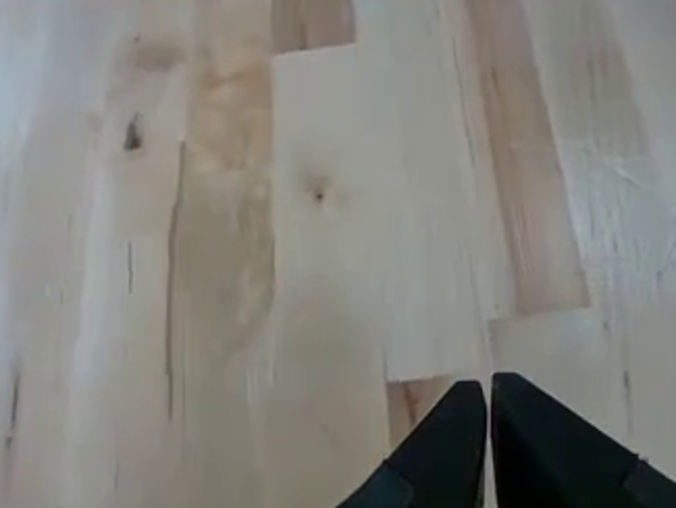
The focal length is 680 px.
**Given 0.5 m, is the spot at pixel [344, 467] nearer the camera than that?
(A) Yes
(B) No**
A

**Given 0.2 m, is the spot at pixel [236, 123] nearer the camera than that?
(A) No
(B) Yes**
A

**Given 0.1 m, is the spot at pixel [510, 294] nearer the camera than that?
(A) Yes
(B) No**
B

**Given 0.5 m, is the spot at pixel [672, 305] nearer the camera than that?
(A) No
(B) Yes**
B

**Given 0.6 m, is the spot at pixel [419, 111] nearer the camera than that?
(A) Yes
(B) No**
A

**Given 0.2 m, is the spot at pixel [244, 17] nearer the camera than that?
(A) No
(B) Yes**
A

